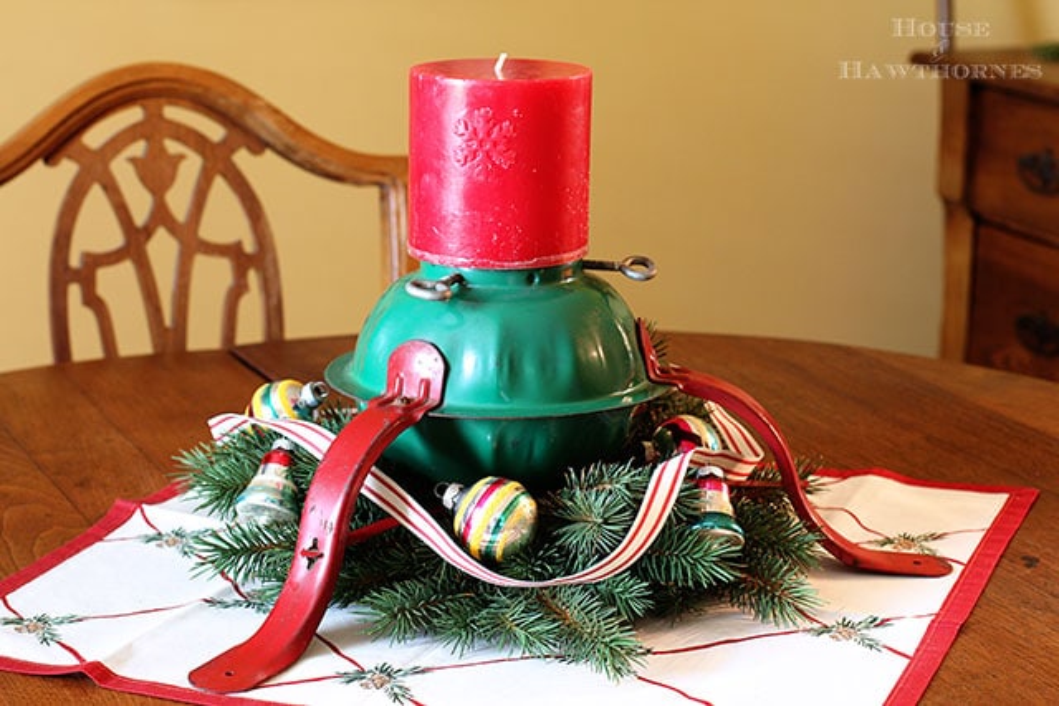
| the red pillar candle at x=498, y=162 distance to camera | 4.1 feet |
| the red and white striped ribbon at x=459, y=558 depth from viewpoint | 3.9 feet |
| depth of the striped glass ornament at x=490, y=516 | 4.0 feet |
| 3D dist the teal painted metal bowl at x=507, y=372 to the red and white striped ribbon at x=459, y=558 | 0.3 feet |
